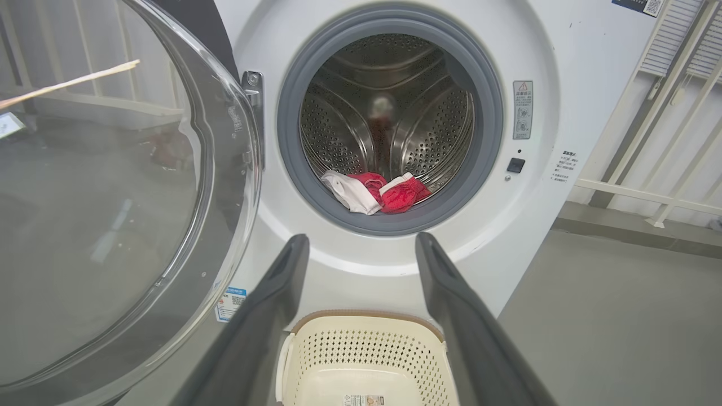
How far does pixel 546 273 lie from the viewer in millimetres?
1072

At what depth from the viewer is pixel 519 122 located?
0.410 metres

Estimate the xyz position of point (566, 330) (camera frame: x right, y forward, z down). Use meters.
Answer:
(0.622, 0.820, 0.338)

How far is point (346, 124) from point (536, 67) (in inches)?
20.16

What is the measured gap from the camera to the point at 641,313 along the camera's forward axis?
36.81 inches

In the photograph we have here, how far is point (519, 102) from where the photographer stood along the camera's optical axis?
0.396 meters

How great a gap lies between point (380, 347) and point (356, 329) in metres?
0.076

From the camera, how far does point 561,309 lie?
2.940 ft

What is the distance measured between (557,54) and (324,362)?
0.681 meters

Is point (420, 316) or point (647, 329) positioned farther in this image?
point (647, 329)

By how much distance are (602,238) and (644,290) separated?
0.438 m

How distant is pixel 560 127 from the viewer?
1.287 ft

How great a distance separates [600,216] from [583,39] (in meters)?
1.551

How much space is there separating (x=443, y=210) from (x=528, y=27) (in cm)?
28.3

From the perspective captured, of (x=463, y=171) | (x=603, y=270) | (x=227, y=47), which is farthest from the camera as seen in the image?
(x=603, y=270)

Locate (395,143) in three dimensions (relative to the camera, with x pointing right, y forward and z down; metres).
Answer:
(0.095, 0.782, -0.216)

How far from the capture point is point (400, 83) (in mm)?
688

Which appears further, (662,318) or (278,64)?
(662,318)

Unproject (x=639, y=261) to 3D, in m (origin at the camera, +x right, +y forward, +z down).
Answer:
(1.322, 1.259, 0.199)

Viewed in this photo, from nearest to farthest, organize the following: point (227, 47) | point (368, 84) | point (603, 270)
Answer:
1. point (227, 47)
2. point (368, 84)
3. point (603, 270)

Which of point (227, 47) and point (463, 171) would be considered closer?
point (227, 47)

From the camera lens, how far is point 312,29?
36.1 centimetres

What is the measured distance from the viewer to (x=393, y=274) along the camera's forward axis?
1.771ft
